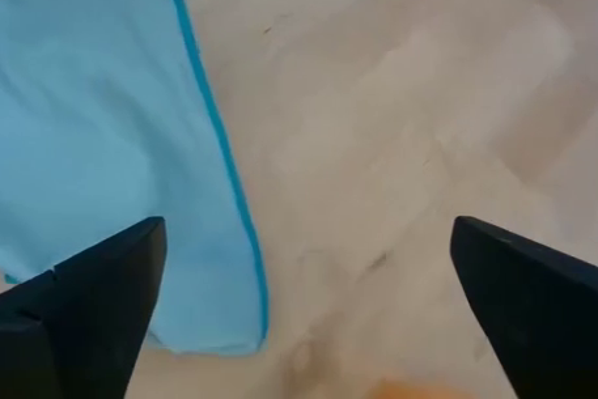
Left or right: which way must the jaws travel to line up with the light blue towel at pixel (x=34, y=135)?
Going by the photo, left.
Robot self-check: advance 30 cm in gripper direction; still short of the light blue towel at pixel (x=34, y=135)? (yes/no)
no
